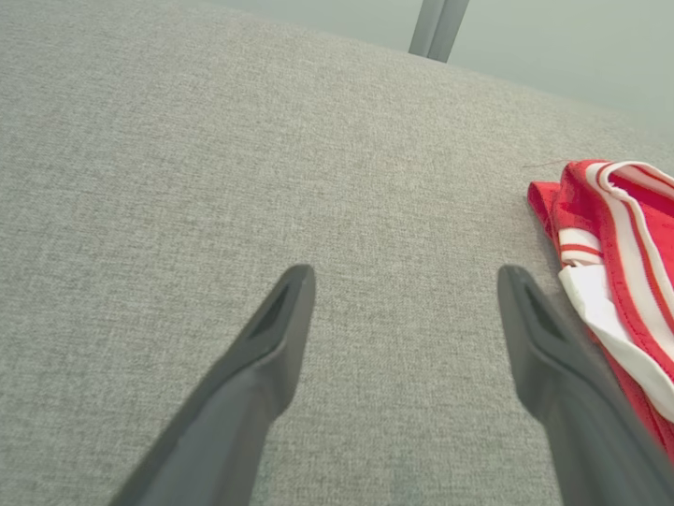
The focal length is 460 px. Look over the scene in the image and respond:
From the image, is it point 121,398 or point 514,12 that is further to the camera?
point 514,12

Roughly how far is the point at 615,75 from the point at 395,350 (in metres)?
0.792

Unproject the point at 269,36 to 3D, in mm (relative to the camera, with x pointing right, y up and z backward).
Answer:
(-50, 166, -352)

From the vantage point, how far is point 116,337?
160 millimetres

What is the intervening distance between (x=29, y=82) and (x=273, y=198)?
14.4cm

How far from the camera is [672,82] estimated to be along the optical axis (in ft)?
2.366

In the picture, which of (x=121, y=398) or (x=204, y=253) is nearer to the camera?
(x=121, y=398)

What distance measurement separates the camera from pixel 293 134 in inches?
10.06

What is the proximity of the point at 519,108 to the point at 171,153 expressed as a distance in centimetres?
27.0

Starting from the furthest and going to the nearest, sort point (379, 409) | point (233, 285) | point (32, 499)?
point (233, 285)
point (379, 409)
point (32, 499)

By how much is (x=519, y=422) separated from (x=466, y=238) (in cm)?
9.3

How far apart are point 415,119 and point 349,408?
207 mm

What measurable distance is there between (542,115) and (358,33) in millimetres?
423

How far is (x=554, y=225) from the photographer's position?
0.219 m

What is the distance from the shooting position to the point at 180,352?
0.160 metres

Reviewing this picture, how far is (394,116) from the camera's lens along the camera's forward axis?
29.4 centimetres

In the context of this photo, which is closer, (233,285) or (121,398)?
(121,398)

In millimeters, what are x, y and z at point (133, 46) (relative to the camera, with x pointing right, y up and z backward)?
(-125, 128, -293)

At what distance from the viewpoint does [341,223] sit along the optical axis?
0.214m

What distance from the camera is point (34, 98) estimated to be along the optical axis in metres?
0.235

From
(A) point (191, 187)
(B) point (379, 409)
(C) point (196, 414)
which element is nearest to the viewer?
(C) point (196, 414)

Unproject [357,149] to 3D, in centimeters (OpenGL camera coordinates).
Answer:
(1.2, 5.9, -25.7)

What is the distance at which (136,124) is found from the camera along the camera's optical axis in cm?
23.4
